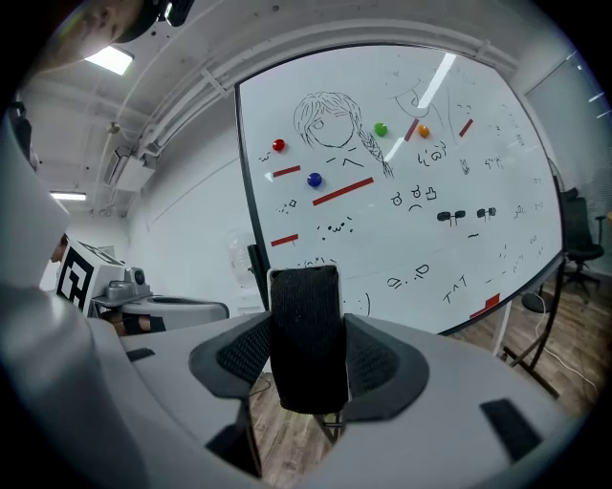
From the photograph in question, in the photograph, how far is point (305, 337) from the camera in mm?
81

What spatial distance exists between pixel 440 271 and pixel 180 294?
9.405 feet

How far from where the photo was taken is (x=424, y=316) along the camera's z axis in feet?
0.81

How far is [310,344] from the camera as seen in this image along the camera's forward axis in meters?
0.08

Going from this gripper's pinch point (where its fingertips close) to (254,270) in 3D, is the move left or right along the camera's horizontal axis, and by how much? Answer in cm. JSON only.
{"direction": "left", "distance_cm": 11.4}

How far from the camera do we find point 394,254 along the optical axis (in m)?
0.26

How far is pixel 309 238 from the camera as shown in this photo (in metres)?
0.29

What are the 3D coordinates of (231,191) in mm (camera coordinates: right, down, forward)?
(-802, -544, 1369)

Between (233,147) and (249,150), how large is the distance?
149.6 cm

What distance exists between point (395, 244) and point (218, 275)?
1741 millimetres

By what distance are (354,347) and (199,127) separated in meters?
2.83

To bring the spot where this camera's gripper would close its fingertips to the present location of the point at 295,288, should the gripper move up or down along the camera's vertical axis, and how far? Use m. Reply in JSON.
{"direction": "up", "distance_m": 0.023}

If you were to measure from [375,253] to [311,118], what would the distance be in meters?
0.34

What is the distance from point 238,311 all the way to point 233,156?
165.0 cm

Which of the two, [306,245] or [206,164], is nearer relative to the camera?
[306,245]

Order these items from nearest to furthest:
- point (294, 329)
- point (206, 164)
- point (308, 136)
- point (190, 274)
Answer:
point (294, 329) < point (308, 136) < point (206, 164) < point (190, 274)

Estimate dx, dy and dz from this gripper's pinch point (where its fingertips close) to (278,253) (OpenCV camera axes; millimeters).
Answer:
(-57, -30, 205)

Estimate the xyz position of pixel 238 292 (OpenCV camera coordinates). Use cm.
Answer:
(-68.7, 49.5, 130.4)

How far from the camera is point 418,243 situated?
245 mm

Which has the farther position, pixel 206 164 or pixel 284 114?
pixel 206 164

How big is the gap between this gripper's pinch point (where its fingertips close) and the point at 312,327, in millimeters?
28

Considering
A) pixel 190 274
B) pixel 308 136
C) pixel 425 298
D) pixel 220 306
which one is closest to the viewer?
pixel 220 306

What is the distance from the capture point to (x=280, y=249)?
0.31 metres

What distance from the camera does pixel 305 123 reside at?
10.99 inches

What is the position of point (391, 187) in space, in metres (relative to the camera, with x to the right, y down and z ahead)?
(0.166, -0.110, 0.251)

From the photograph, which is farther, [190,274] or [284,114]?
[190,274]

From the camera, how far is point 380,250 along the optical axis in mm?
264
